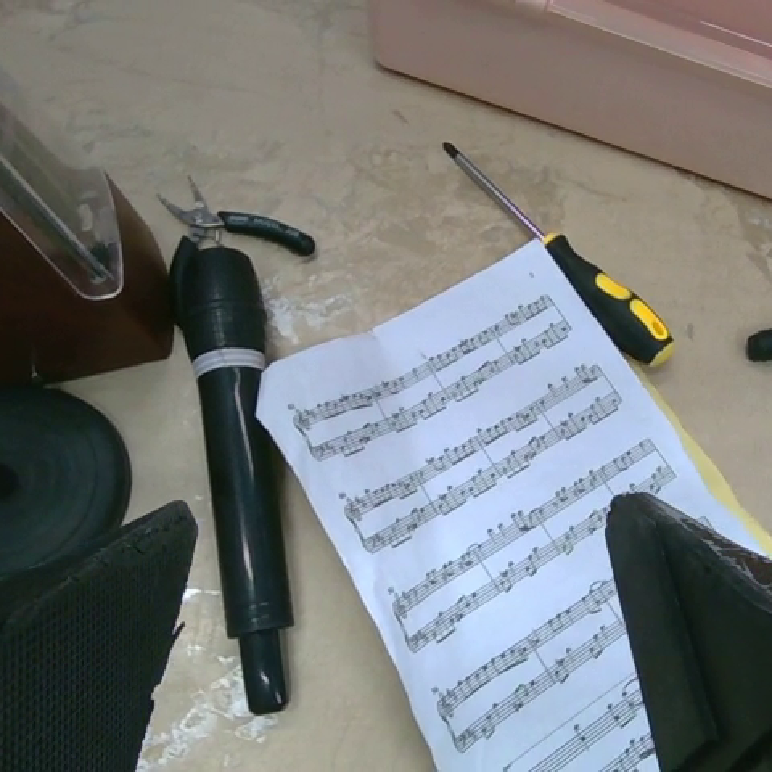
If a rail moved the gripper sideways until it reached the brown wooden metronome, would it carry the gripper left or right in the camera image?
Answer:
left
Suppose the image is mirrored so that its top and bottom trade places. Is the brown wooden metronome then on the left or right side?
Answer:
left
